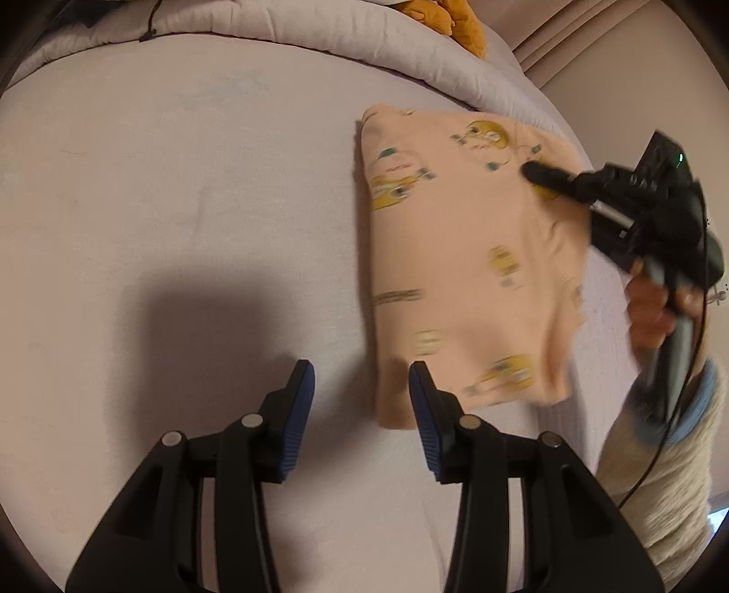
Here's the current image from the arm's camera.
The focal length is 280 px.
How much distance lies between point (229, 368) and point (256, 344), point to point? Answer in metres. roughly 0.019 metres
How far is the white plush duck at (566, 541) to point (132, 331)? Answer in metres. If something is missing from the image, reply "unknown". unknown
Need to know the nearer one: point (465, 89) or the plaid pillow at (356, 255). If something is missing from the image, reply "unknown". unknown
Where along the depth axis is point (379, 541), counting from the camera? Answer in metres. roughly 0.121 metres
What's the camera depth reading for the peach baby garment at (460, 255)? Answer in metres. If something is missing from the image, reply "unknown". roughly 0.144 metres
